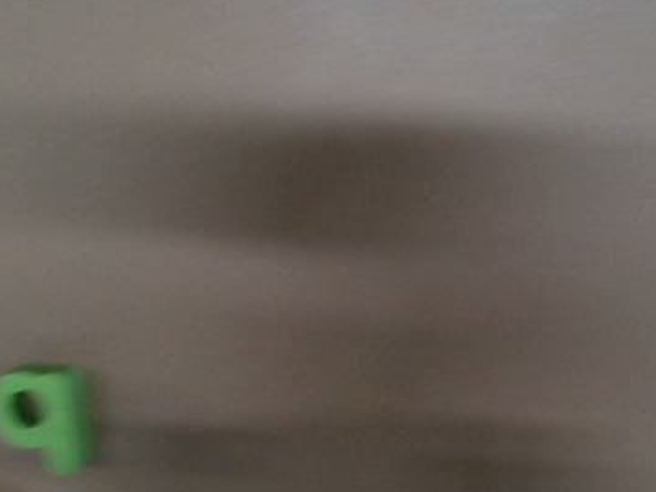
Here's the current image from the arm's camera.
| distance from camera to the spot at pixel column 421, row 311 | 199 mm |
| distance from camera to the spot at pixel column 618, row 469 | 201 mm |
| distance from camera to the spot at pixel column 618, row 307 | 193 mm |
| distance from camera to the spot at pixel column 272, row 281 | 203 mm |
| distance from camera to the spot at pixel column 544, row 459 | 204 mm |
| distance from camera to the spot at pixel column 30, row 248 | 209 mm |
